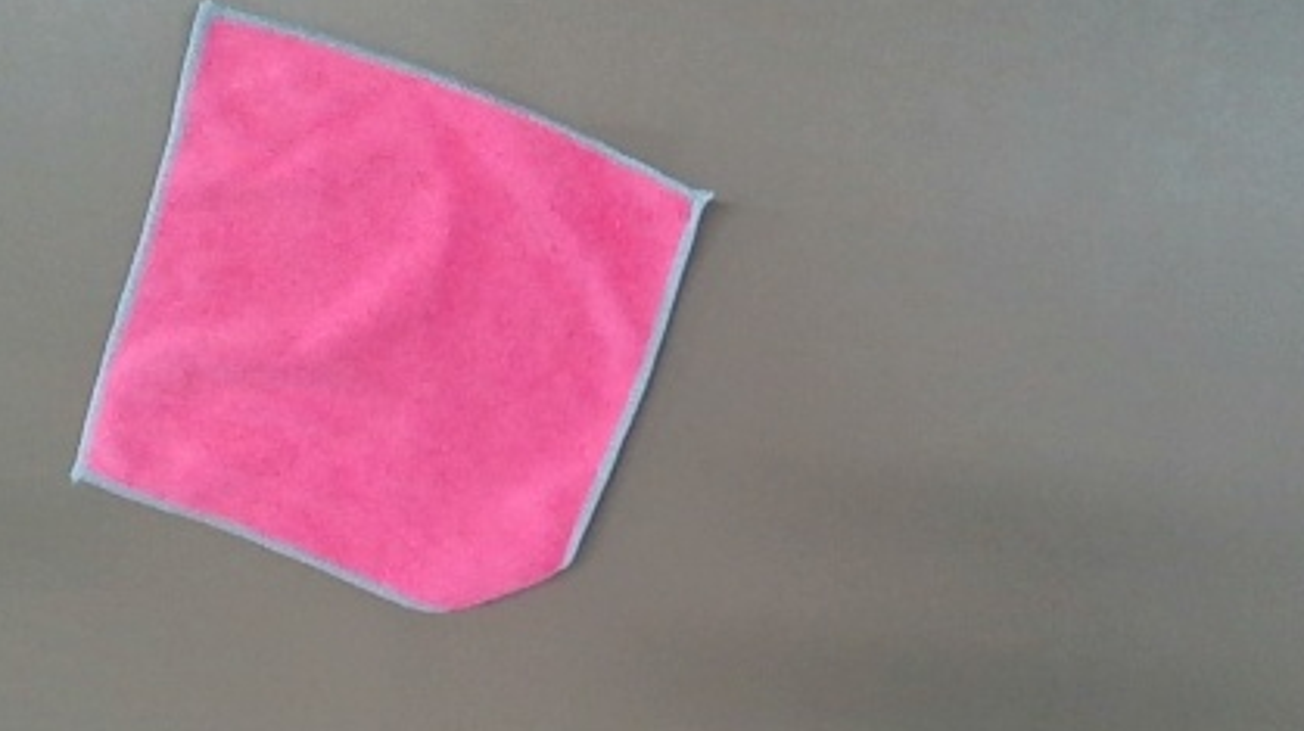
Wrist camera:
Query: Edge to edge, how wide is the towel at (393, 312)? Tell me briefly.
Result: The towel at (393, 312) is roughly 23.9 cm across.
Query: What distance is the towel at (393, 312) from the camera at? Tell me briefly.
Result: Along the camera's viewing axis, the towel at (393, 312) is 55.4 cm out.
